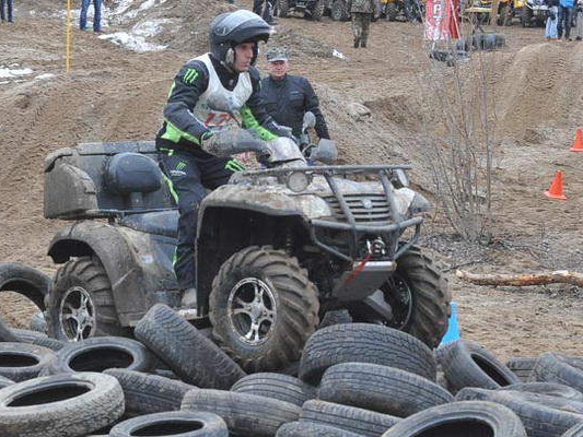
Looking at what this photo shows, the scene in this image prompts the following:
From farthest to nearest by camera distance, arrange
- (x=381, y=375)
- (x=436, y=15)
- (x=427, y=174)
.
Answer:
(x=427, y=174), (x=436, y=15), (x=381, y=375)

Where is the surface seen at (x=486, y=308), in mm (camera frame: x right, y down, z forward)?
(1824, 845, 15463)

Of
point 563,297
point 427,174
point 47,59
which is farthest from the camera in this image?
point 47,59

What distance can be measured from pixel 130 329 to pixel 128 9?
37650 millimetres

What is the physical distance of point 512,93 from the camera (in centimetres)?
3452

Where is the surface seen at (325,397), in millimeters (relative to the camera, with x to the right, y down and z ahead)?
(170, 898, 8288)

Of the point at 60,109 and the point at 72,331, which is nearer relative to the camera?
the point at 72,331

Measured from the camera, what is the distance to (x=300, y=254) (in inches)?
382

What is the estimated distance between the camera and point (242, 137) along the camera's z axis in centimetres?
979

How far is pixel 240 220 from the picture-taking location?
10.2 m

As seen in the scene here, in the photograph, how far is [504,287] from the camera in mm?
16738

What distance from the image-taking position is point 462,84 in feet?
65.3

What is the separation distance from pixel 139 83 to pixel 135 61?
733 centimetres

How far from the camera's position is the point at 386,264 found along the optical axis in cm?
924

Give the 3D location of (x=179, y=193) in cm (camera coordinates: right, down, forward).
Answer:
(-73, -16, 1074)

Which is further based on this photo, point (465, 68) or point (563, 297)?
point (465, 68)

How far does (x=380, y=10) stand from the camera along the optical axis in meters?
48.6

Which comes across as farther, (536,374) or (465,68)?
(465,68)

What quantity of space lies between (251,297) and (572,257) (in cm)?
1015

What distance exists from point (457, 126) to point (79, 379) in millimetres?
10928

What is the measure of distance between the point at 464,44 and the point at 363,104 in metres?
9.12

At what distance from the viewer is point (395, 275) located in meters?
10.1

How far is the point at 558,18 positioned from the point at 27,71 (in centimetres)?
2085
